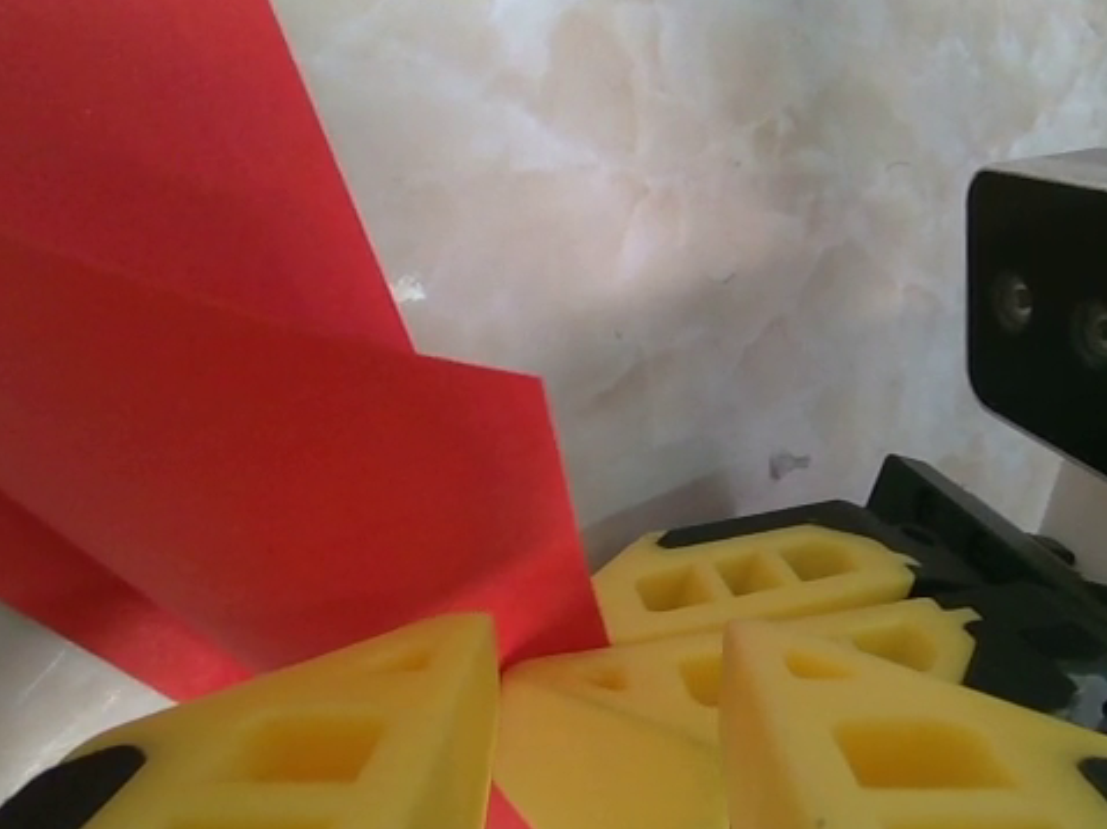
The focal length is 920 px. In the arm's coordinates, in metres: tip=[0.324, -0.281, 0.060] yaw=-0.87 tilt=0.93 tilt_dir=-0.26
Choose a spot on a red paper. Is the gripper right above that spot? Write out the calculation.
Red paper: at (170, 429)
Where the gripper would land: (368, 581)
Offset right in the image ≈ -0.027 m
Offset up in the image ≈ 0.023 m
Image right, in the arm's axes = (cos(yaw), sin(yaw)) = (cos(-0.87), sin(-0.87)) = (0.645, -0.764)
Image up, in the arm's axes = (-sin(yaw), cos(yaw)) = (0.764, 0.645)
Move = offset right × image right + offset up × image up = -0.027 × (0.645, -0.764) + 0.023 × (0.764, 0.645) = (0.000, 0.035) m
Target = tip + move = (0.324, -0.281) + (0.000, 0.035) = (0.324, -0.246) m
Length of the move = √(0.000² + 0.035²) = 0.035 m
Lined up (within 0.02 m)? 0.035 ≥ 0.02, so no
